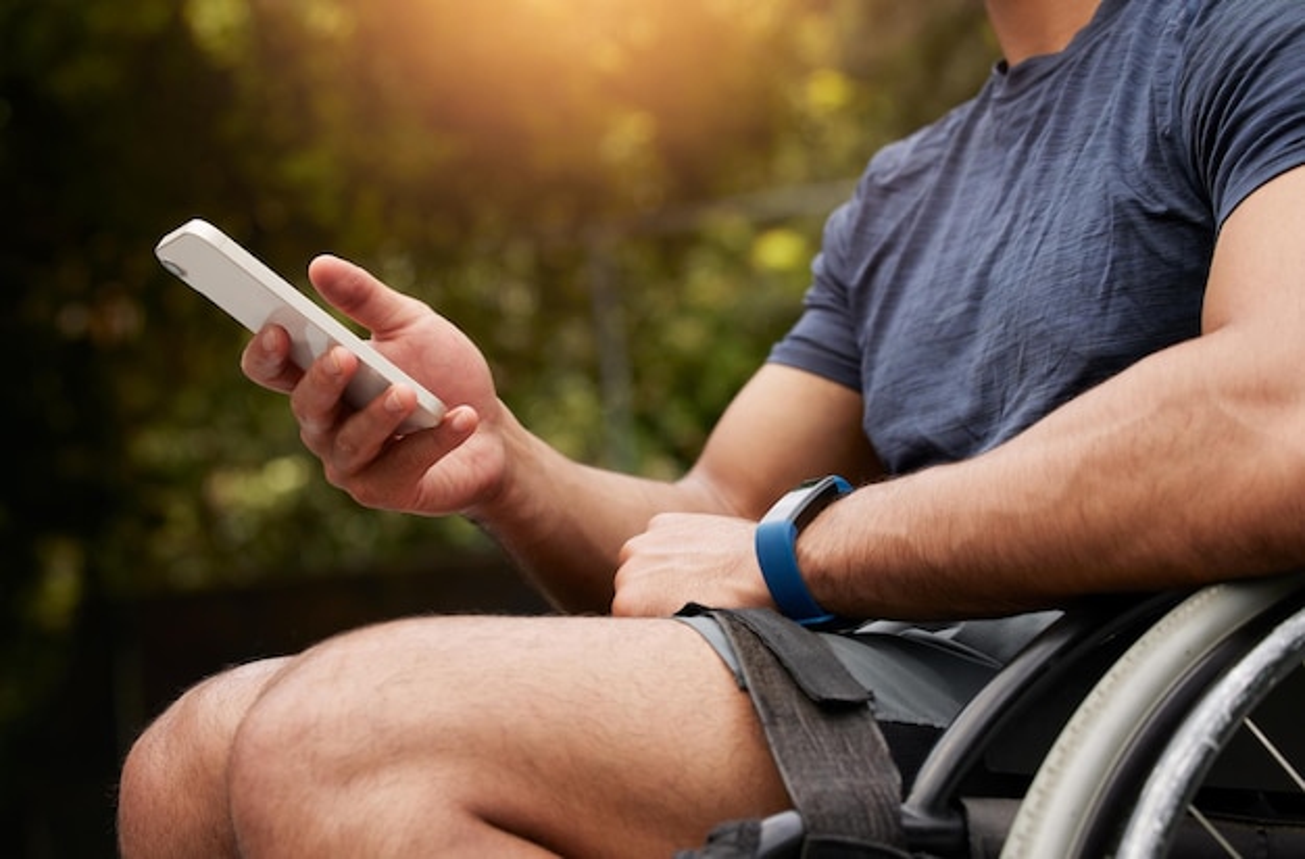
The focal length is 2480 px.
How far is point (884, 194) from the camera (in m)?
1.273
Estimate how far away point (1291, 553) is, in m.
0.918
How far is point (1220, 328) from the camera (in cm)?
96.9
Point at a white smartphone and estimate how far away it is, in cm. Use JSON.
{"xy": [286, 311], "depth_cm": 106.2}
